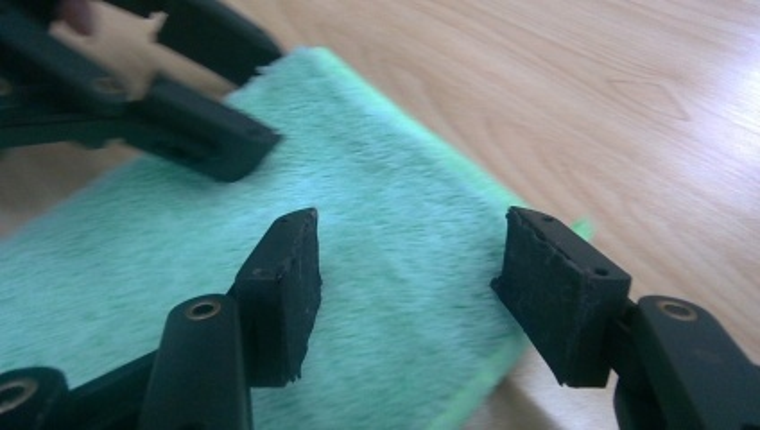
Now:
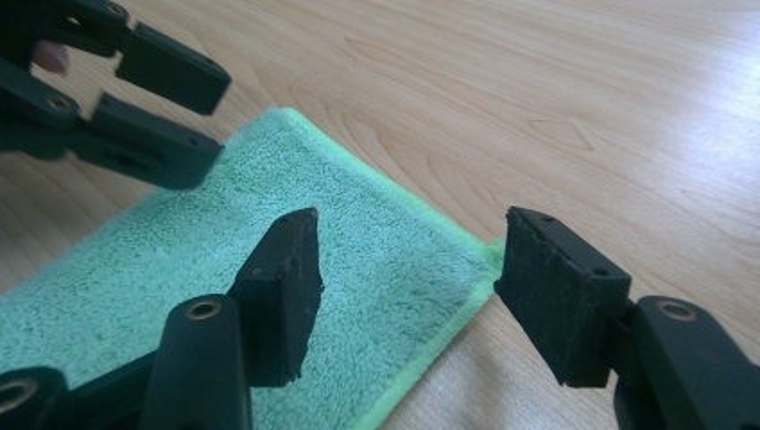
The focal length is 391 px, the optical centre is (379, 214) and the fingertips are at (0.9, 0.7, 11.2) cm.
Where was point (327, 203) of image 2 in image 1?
[364, 169]
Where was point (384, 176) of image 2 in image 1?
[437, 137]
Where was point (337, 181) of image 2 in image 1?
[379, 141]
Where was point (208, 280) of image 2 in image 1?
[222, 256]
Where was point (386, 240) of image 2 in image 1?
[440, 222]
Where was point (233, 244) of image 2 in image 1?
[252, 212]
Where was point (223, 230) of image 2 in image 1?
[240, 194]
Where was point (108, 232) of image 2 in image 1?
[104, 189]
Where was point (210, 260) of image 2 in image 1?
[225, 231]
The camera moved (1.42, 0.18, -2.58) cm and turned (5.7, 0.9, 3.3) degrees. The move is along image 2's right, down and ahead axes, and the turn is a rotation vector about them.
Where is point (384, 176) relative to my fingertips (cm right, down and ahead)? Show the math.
In image 1: (437, 137)
Lens distortion: small
Without the rotation = (437, 137) rotated by (-5.7, -0.9, -3.3) degrees = (427, 174)
Parallax in x = 427 - 384 = 43 px
Pixels from centre = 427 - 379 = 48 px
Depth = (focal length × move right - pixels from centre × move ahead) / parallax = (391 × 1.42 - 48 × (-2.58)) / 43 = (555.22 - (-123.84)) / 43 = 679.06 / 43 = 15.8 cm
Right of the camera = (x - centre x) × depth / focal length = (384 - 379) × 15.8 / 391 = 0.2 cm
Down from the camera = (y - centre y) × depth / focal length = (176 - 214) × 15.8 / 391 = -1.5 cm
From the fingertips = (right, down, depth) - fingertips = (0.2, -1.5, 15.8) - (0.9, 0.7, 11.2) = (-0.7, -2.2, 4.6) cm
If I closed now, would that point be between the fingertips? no
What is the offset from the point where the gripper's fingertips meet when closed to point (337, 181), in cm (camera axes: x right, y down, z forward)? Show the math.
In image 1: (379, 141)
Lens distortion: small
Without the rotation = (379, 141) rotated by (-5.7, -0.9, -3.3) degrees = (370, 181)
Parallax in x = 370 - 337 = 33 px
Pixels from centre = 370 - 379 = -9 px
Depth = (focal length × move right - pixels from centre × move ahead) / parallax = (391 × 1.42 - (-9) × (-2.58)) / 33 = (555.22 - 23.22) / 33 = 532 / 33 = 16.1 cm
Right of the camera = (x - centre x) × depth / focal length = (337 - 379) × 16.1 / 391 = -1.7 cm
Down from the camera = (y - centre y) × depth / focal length = (181 - 214) × 16.1 / 391 = -1.4 cm
From the fingertips = (right, down, depth) - fingertips = (-1.7, -1.4, 16.1) - (0.9, 0.7, 11.2) = (-2.6, -2.1, 4.9) cm
If I closed now, would that point be between the fingertips? no
